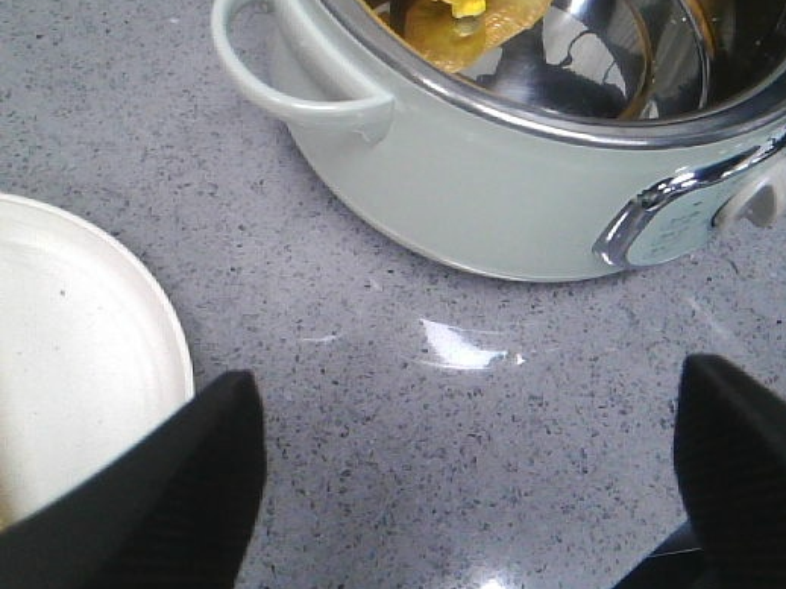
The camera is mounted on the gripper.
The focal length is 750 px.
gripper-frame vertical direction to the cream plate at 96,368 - Down.
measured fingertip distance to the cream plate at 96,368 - 238 mm.
